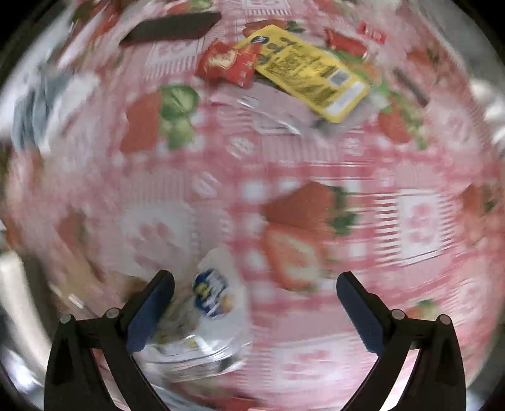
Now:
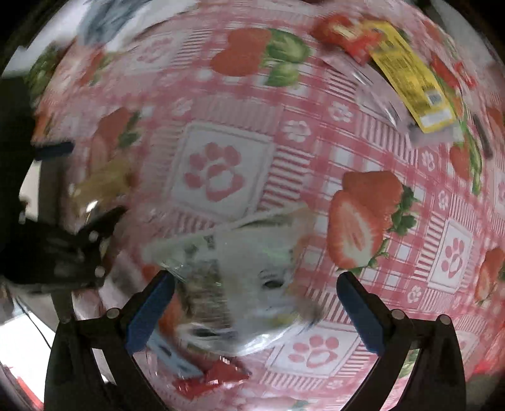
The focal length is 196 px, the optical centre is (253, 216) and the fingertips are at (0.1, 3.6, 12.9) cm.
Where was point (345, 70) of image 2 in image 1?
[232, 100]
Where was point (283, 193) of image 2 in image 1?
[212, 247]
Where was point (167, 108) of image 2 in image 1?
[100, 201]
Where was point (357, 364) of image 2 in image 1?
[358, 365]
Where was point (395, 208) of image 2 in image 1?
[330, 214]
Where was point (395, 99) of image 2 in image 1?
[291, 105]
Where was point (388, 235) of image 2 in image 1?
[332, 242]
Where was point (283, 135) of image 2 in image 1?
[195, 193]
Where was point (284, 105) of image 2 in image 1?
[188, 164]
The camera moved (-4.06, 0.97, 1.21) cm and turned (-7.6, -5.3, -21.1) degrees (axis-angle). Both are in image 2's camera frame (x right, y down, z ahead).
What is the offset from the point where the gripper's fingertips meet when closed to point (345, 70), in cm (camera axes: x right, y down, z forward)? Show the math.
Match in image 1: (232, 100)
Lens distortion: too large to triangulate
Depth by eye ≈ 11.6 cm
Right of the camera ≈ 7.6 cm
Down from the camera ≈ -12.1 cm
From the fingertips = (right, down, depth) − fingertips = (7.6, -12.1, 11.6) − (0.1, 3.6, 12.9) = (7.5, -15.7, -1.3) cm
Between the fingers? no
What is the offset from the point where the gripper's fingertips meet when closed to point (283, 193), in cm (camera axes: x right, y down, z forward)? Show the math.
Match in image 1: (212, 247)
Lens distortion: small
Without the rotation = (212, 247) rotated by (7.6, 5.3, 21.1) degrees = (227, 208)
Parallax in x = 227 − 283 = -56 px
Pixels from centre = 227 − 253 = -26 px
Depth = (focal length × move right − pixels from centre × move ahead) / parallax = (196 × (-4.06) − (-26) × 1.21) / (-56) = (-795.76 − (-31.46)) / (-56) = -764.3 / (-56) = 13.6 cm
Right of the camera = (x − centre x) × depth / focal length = (283 − 253) × 13.6 / 196 = 2.1 cm
Down from the camera = (y − centre y) × depth / focal length = (193 − 216) × 13.6 / 196 = -1.6 cm
From the fingertips = (right, down, depth) − fingertips = (2.1, -1.6, 13.6) − (0.1, 3.6, 12.9) = (2.0, -5.2, 0.7) cm
Between the fingers? no
